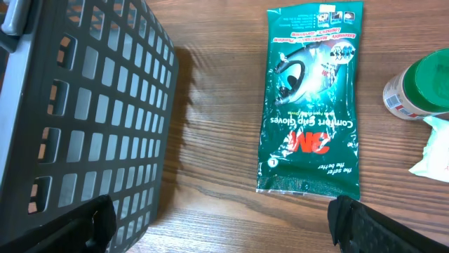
If columns are counted from the image's left edge, is the flat green glove packet @ <313, 98>'s column number minus the small green-capped jar @ <421, 88>'s positive or negative? -> negative
If the flat green glove packet @ <313, 98> were pushed farther away from the gripper in the camera view, which side of the gripper would it end up on, left or right? -> right
Going by the picture, should the small green-capped jar @ <421, 88> be shifted left or right to make it more off-centre? -> right
Should a planner that only sees the right half of the picture be able to grasp the grey basket @ <83, 105>? -> no
